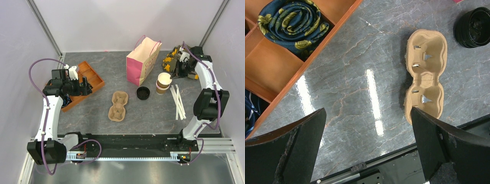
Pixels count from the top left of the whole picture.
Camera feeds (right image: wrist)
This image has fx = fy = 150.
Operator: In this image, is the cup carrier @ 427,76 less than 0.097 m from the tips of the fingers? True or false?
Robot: false
